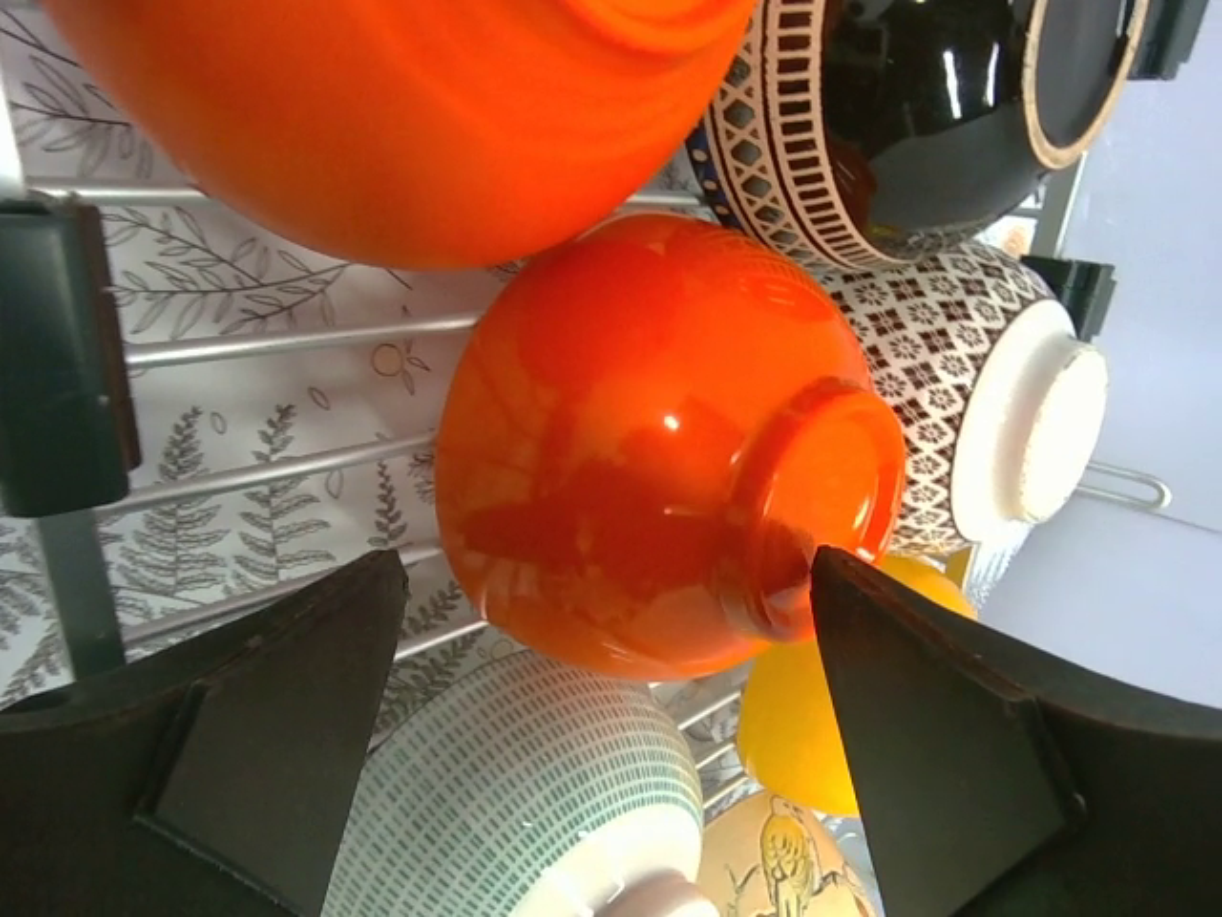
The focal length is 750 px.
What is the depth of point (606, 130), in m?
0.10
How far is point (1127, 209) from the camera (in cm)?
40.3
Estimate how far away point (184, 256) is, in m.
0.15
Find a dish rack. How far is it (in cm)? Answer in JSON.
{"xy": [270, 348], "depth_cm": 16.6}
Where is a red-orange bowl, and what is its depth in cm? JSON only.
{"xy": [650, 461], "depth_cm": 13.1}
